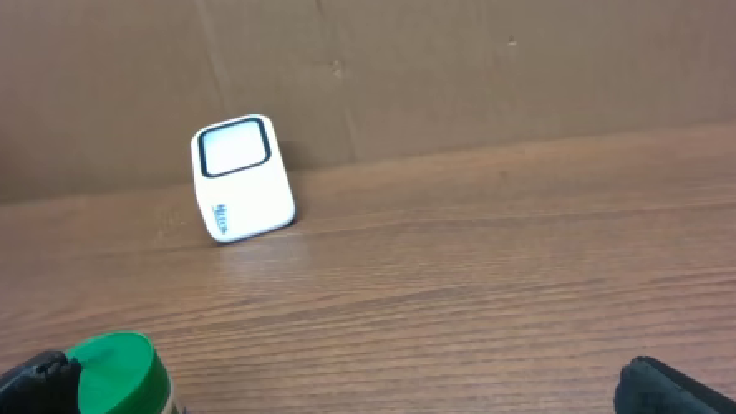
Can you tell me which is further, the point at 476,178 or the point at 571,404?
the point at 476,178

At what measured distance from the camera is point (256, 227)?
53.3 centimetres

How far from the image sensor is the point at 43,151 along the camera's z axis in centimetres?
74.5

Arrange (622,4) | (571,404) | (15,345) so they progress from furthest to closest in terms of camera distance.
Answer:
(622,4), (15,345), (571,404)

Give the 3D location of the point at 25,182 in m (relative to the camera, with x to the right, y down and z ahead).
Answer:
(-0.505, -0.036, 0.781)

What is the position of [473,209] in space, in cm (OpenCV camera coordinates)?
(9.8, 0.2, 50.1)

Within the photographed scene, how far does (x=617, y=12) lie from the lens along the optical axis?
52.0cm

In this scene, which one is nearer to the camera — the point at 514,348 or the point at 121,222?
the point at 514,348

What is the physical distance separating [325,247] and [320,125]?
0.660 feet

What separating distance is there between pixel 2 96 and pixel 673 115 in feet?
2.730

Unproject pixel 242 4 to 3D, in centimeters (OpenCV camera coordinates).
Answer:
(-13.9, -22.5, 58.5)

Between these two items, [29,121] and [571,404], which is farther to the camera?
[29,121]

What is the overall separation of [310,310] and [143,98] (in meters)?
0.410

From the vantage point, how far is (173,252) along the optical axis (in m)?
0.544

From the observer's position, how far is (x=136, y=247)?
572 millimetres

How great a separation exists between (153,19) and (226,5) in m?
0.095

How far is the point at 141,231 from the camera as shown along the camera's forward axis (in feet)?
1.980

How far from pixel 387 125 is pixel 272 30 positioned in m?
0.168

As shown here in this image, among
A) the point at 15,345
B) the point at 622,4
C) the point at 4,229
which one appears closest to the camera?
the point at 15,345

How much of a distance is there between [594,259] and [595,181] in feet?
0.402

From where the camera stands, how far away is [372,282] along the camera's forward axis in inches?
17.03

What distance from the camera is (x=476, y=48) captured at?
56.3 cm

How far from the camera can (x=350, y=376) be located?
0.349 m
